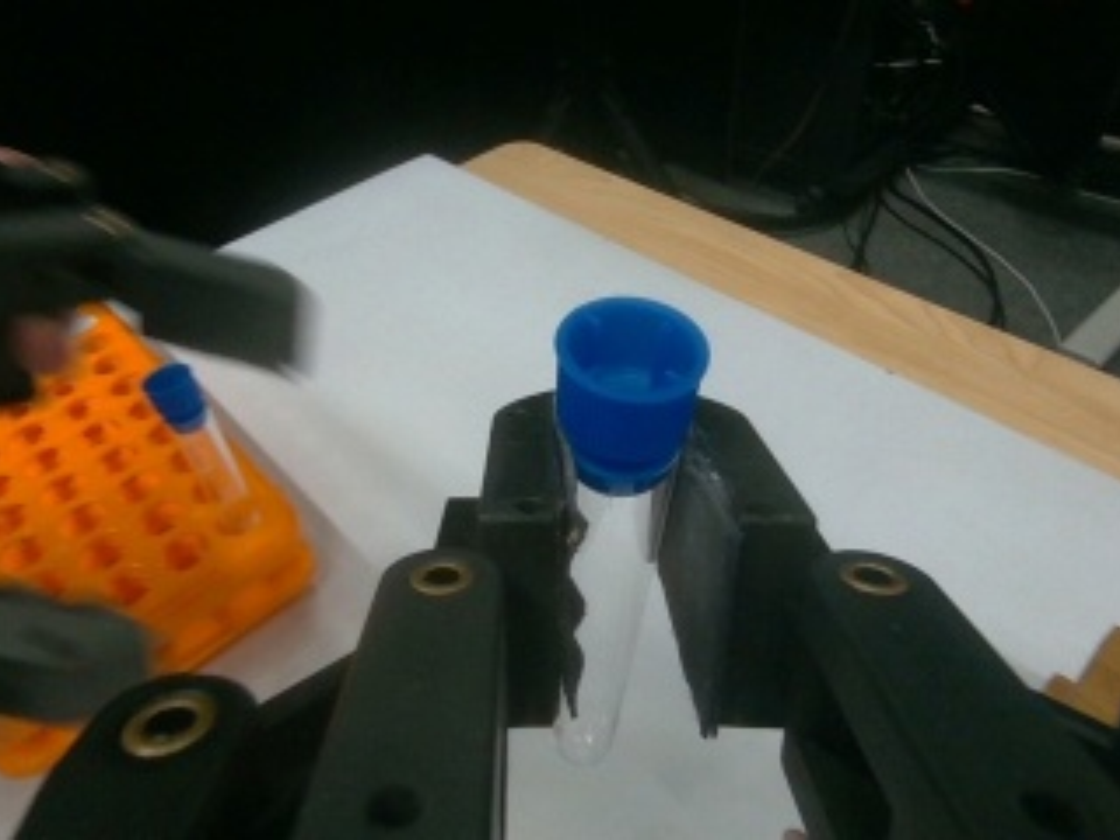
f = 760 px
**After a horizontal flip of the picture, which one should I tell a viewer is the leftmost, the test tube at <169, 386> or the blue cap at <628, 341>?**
the blue cap

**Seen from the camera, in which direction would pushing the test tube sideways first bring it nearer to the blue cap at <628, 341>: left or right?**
right

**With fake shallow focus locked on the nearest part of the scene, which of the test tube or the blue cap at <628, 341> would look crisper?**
the blue cap

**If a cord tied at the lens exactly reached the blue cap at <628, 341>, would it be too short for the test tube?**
yes

